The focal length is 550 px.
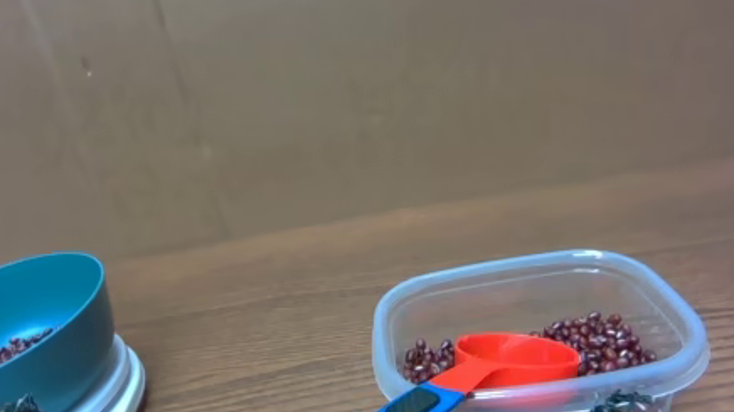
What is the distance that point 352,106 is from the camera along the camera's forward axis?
1.916 ft

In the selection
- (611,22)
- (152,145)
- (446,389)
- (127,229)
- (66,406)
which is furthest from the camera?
(127,229)

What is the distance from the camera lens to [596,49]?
567 mm

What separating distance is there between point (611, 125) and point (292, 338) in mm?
403

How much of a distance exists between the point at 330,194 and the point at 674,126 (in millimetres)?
367

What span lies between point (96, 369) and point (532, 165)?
473 millimetres

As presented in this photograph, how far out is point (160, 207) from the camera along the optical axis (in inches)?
24.70

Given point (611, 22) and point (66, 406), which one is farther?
point (611, 22)

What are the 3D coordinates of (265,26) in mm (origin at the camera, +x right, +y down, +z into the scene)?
(-103, -181, 550)

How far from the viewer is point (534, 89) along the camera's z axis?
1.908ft

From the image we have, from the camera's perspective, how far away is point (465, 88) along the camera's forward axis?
1.899 feet

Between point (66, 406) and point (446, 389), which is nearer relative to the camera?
point (446, 389)

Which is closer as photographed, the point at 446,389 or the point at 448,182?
the point at 446,389

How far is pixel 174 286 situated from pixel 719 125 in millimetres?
592

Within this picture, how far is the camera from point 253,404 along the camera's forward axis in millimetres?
374

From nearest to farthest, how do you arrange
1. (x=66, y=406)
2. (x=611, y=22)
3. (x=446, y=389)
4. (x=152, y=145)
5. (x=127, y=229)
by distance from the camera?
(x=446, y=389)
(x=66, y=406)
(x=611, y=22)
(x=152, y=145)
(x=127, y=229)

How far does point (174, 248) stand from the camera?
64.8 cm

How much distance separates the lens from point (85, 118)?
1.914 ft

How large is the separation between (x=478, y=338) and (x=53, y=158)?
52.5 centimetres

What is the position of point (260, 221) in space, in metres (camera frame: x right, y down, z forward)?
(-0.127, 0.018, 0.636)

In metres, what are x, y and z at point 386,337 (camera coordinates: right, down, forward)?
(0.010, 0.073, 0.305)

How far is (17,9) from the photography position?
0.536 metres

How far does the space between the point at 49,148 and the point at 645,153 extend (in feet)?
2.159
